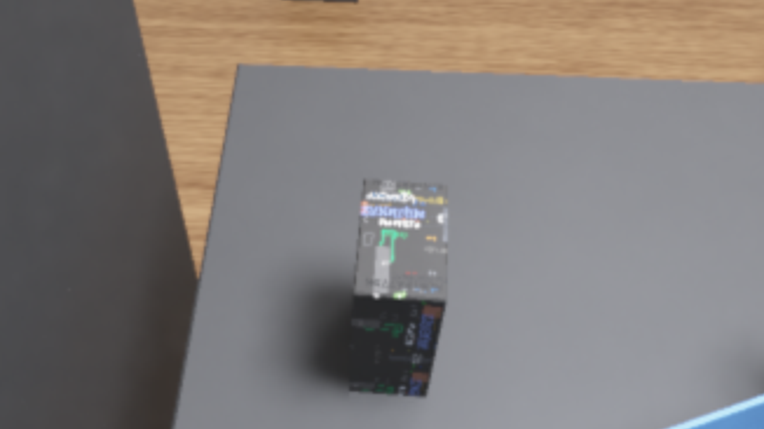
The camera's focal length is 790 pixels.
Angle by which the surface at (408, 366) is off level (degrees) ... 90 degrees
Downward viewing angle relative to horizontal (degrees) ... 49 degrees
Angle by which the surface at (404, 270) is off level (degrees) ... 0 degrees
